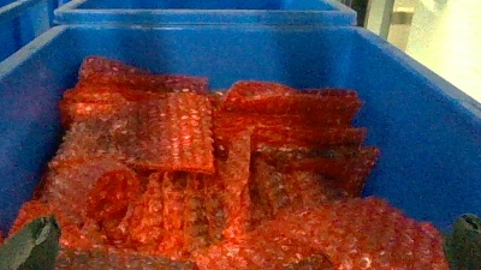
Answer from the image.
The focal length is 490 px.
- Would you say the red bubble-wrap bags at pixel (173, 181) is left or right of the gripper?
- To center on the red bubble-wrap bags at pixel (173, 181), the arm must translate left.
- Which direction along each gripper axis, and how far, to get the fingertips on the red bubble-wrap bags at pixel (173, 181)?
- Using the gripper's own axes, the move from the fingertips to the red bubble-wrap bags at pixel (173, 181) is 3.7 cm left, 16.0 cm down and 22.5 cm forward.
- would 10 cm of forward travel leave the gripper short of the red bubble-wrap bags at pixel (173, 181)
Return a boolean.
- true
